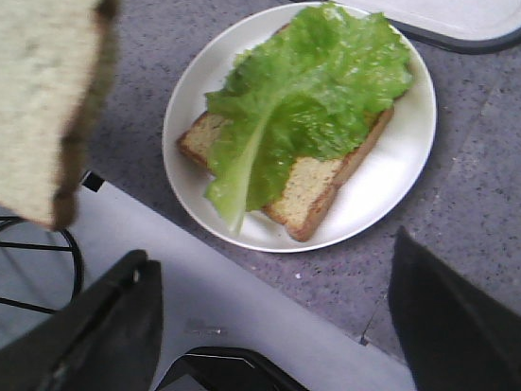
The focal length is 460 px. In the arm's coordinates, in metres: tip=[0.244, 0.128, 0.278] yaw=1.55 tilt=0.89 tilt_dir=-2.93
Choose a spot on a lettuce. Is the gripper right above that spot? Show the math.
Lettuce: pixel (297, 97)
Going straight down, the gripper lands at: (360, 352)
Error right in the image ≈ -0.016 m
Error up in the image ≈ 0.138 m
Image right, in the arm's axes = (cos(yaw), sin(yaw)) = (cos(1.55), sin(1.55)) = (0.021, 1.000)
Image up, in the arm's axes = (-sin(yaw), cos(yaw)) = (-1.000, 0.021)
Move = error right * image right + error up * image up = -0.016 * (0.021, 1.000) + 0.138 * (-1.000, 0.021) = (-0.138, -0.013) m
New position = tip + move = (0.244, 0.128) + (-0.138, -0.013) = (0.106, 0.115) m
Length of the move = sqrt((-0.138)^2 + (-0.013)^2) = 0.139 m
Lined up (within 0.02 m)? 0.139 >= 0.02, so no
